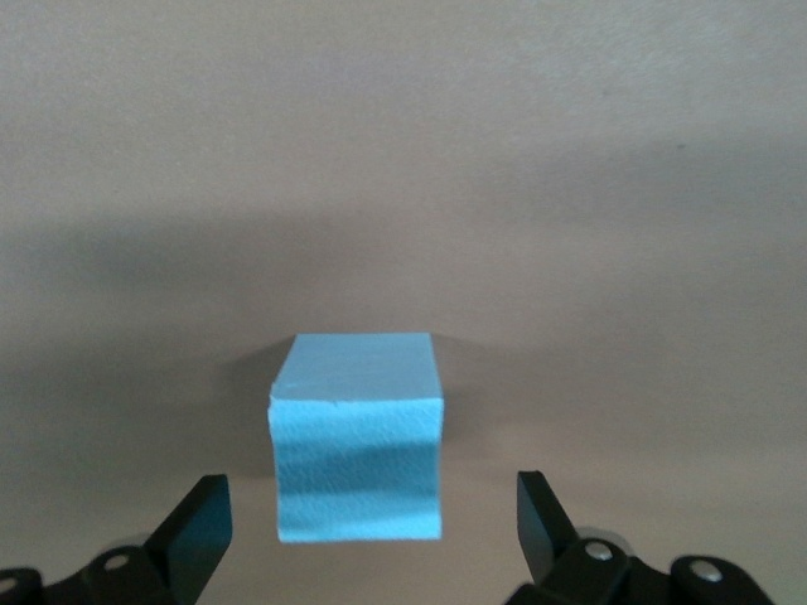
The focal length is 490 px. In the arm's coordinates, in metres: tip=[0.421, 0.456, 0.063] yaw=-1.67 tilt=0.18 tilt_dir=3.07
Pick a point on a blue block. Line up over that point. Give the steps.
Blue block: pixel (359, 434)
Spot straight below the gripper: (374, 482)
Gap right in the image: about -0.003 m
Gap up in the image: about 0.025 m
Image right, in the arm's axes = (cos(yaw), sin(yaw)) = (cos(-1.67), sin(-1.67)) = (-0.099, -0.995)
Image up, in the arm's axes = (-sin(yaw), cos(yaw)) = (0.995, -0.099)
Move = gap right * image right + gap up * image up = -0.003 * (-0.099, -0.995) + 0.025 * (0.995, -0.099) = (0.025, 0.001) m
Goal = tip + move = (0.421, 0.456) + (0.025, 0.001) = (0.446, 0.457) m
Length of the move = sqrt(0.025^2 + 0.001^2) = 0.025 m
Lined up already (within 0.02 m)? 0.025 >= 0.02, so no
